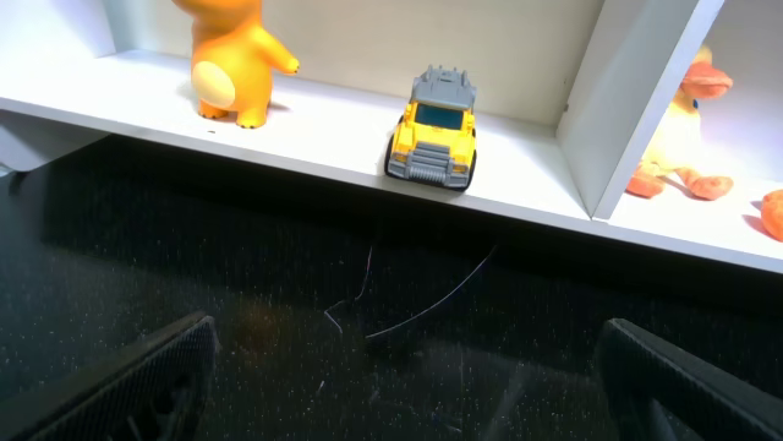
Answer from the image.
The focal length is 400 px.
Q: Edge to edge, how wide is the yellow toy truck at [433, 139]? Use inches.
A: 2.1
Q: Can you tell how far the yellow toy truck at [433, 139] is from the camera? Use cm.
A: 26.4
